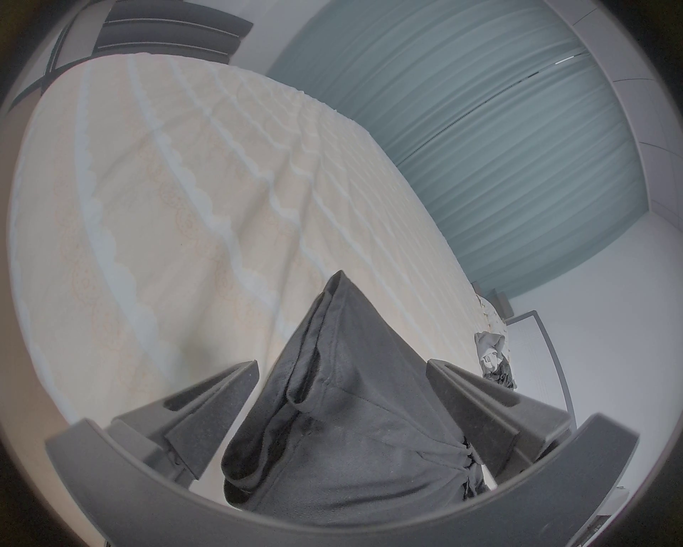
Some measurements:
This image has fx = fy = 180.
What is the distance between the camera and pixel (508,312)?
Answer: Its depth is about 134.8 cm.
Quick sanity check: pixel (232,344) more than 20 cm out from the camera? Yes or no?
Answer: no
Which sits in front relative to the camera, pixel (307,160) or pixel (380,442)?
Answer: Pixel (380,442).
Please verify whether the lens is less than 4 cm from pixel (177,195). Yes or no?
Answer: no
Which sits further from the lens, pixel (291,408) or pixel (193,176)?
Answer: Pixel (193,176), by depth.
